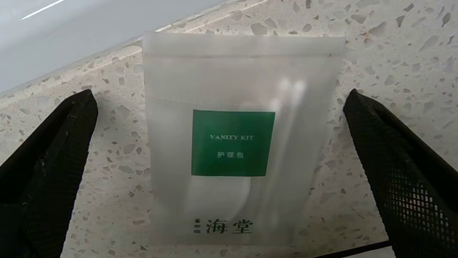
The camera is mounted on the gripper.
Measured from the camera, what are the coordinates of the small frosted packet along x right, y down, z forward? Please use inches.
0.7, 0.3, 5.2
